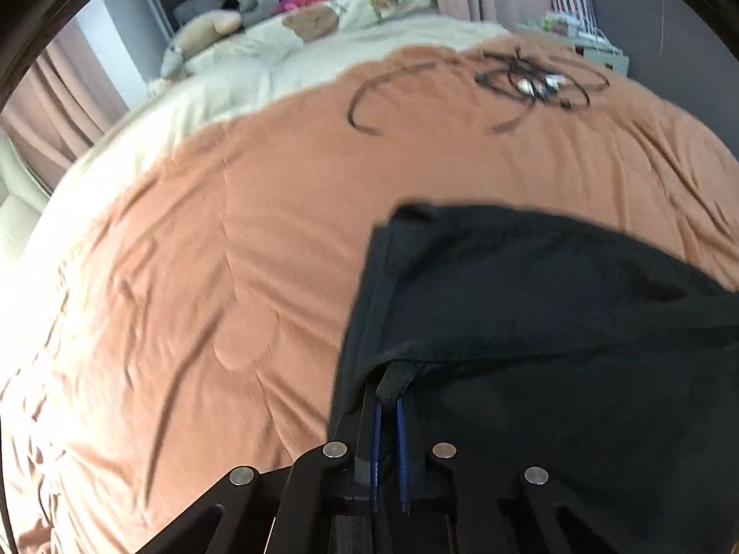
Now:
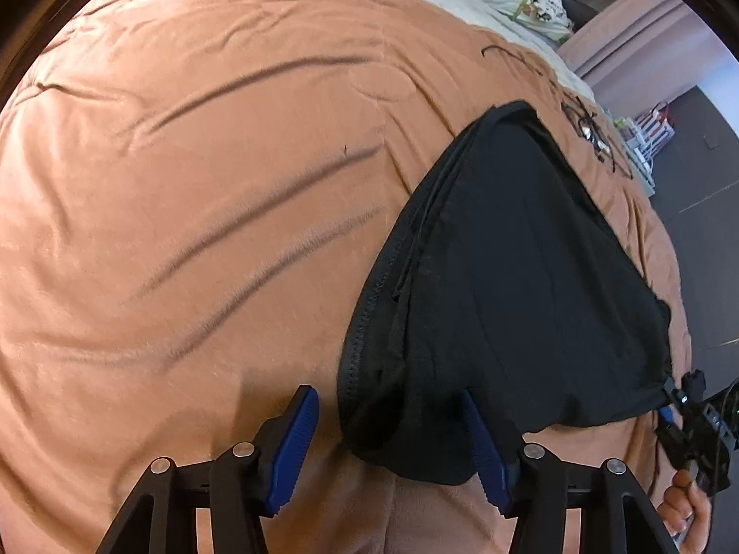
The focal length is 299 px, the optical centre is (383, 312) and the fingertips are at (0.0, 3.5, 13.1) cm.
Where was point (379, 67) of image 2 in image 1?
[236, 315]
